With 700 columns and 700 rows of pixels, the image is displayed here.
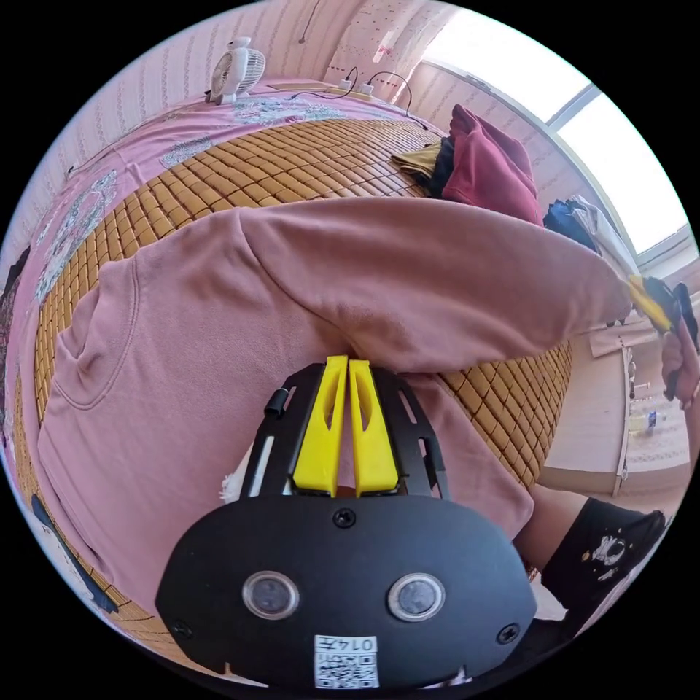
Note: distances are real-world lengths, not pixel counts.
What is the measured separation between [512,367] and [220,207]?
51.8 centimetres

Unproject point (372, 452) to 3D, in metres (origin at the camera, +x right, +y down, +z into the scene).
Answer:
(0.007, 0.035, 0.071)

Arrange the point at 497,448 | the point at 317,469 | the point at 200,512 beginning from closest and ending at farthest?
the point at 317,469 → the point at 200,512 → the point at 497,448

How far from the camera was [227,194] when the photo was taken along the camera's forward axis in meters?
0.212

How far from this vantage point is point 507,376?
0.276 meters

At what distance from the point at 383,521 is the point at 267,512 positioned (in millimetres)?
33

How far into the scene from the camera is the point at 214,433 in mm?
134

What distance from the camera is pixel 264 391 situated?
0.492ft

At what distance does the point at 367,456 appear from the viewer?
0.069m

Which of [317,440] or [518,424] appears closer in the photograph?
[317,440]

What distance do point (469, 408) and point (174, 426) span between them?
32.0 centimetres

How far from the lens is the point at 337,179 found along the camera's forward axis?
27.0 cm

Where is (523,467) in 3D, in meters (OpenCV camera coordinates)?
(0.301, 0.193, 0.257)

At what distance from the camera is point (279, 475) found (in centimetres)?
6.0

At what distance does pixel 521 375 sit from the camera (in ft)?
0.955

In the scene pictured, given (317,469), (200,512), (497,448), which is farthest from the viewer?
(497,448)

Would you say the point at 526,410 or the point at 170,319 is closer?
the point at 170,319

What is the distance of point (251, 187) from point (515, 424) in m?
0.566

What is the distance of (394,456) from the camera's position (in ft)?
0.230

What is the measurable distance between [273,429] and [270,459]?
0.013m

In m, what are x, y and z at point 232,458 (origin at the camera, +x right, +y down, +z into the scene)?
(-0.095, 0.078, 0.133)

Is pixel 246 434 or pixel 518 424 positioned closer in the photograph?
pixel 246 434
